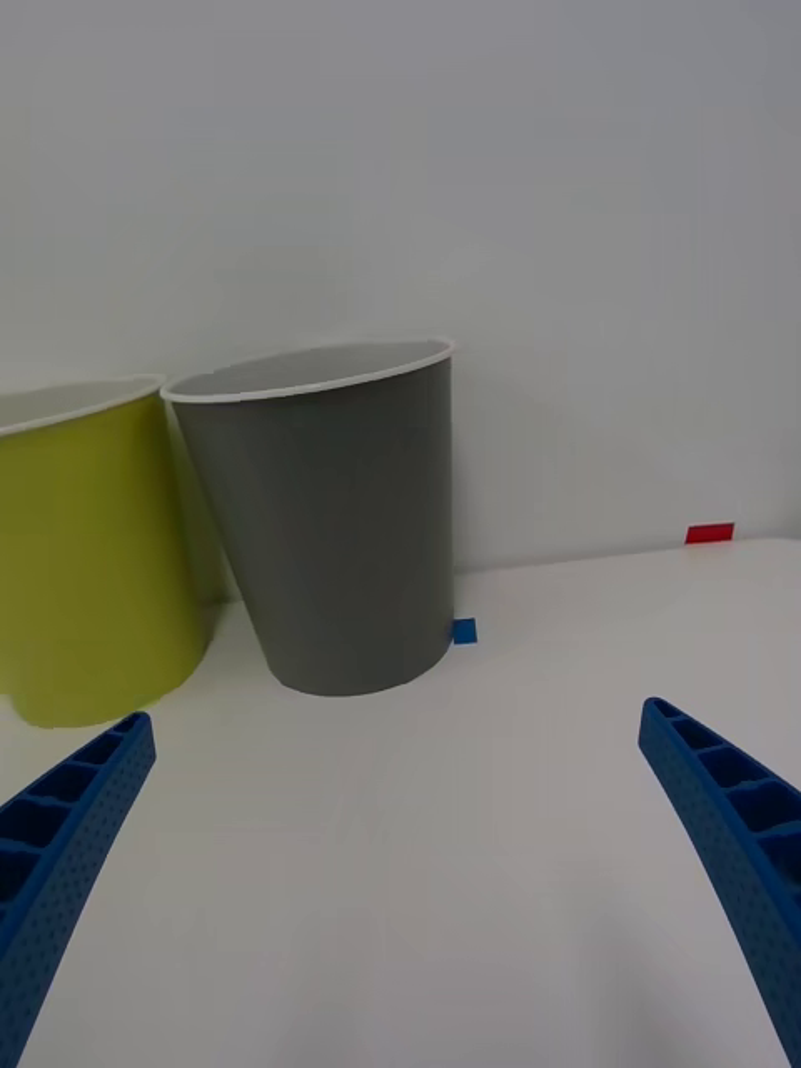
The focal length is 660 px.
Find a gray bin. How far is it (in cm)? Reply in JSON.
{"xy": [332, 506], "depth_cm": 40.3}
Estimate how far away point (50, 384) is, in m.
0.56
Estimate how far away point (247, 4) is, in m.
0.45
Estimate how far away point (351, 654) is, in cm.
46.1
